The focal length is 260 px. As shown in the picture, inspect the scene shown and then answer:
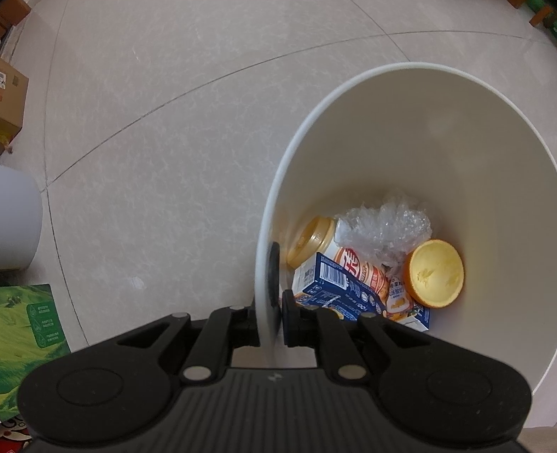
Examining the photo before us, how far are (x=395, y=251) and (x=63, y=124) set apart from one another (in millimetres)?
670

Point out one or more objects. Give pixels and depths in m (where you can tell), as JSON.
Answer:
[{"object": "floor", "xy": [171, 101], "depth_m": 0.402}, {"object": "green printed carton", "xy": [26, 335]}, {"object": "brown cardboard box", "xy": [8, 98]}]

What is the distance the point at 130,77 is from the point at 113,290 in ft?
1.361

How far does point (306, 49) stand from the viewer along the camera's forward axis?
1.333ft

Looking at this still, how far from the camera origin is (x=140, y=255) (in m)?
0.374

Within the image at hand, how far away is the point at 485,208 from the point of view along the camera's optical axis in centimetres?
19.6

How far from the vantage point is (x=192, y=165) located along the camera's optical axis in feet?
1.265

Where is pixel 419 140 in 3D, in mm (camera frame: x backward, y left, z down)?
(-181, -113, -70)

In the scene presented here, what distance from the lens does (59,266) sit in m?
0.377

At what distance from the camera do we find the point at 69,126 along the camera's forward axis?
403mm

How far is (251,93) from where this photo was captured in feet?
1.300

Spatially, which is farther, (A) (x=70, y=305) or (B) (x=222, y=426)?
(A) (x=70, y=305)

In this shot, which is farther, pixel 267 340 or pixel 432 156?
pixel 432 156

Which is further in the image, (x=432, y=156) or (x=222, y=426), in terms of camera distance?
(x=432, y=156)

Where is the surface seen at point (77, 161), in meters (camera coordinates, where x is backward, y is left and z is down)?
(-0.397, 0.397, -0.133)

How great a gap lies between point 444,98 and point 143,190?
41.5 cm

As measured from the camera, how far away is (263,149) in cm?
38.5

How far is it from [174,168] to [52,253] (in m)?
0.324
